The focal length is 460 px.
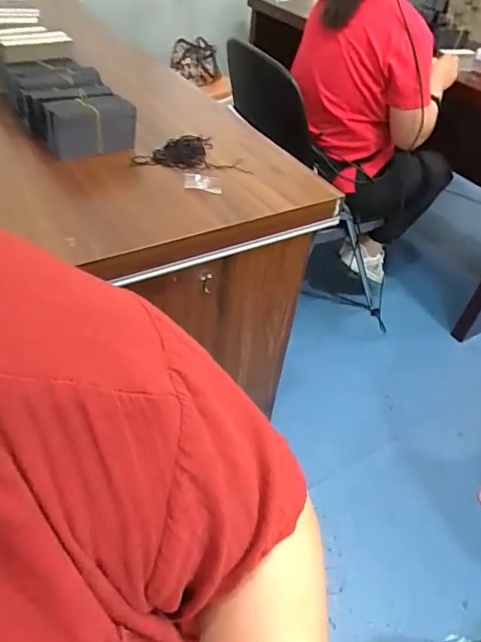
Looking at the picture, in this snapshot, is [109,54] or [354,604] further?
[109,54]

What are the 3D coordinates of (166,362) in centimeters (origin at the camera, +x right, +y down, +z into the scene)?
(-3.1, 1.7, 19.8)

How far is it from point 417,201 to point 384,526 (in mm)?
976

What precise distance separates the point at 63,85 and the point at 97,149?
17.2 cm

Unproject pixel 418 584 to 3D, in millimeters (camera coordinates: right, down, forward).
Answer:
(426, 628, 1126)

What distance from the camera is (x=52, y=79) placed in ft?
2.764

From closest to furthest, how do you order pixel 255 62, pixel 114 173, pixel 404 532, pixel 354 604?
pixel 114 173, pixel 354 604, pixel 404 532, pixel 255 62

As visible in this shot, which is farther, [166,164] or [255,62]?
[255,62]

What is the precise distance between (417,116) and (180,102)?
1.987 feet

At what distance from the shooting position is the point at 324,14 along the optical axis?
1116 mm

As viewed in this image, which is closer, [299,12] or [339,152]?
[339,152]

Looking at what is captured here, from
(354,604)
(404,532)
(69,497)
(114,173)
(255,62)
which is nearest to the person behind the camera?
(69,497)

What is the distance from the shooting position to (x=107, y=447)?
16.8cm

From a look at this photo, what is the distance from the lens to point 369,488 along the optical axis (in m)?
1.274

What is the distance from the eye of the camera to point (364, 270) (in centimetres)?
170.7

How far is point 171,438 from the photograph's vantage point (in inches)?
7.33

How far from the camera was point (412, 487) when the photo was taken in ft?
4.293

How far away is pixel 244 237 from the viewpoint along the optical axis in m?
0.688

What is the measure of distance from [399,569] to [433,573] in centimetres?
8.5

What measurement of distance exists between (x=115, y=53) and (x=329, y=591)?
4.868ft

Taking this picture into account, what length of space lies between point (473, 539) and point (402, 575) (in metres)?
0.258

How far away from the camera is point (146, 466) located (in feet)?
0.591

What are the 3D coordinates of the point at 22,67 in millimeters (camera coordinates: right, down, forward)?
(-407, -473, 848)
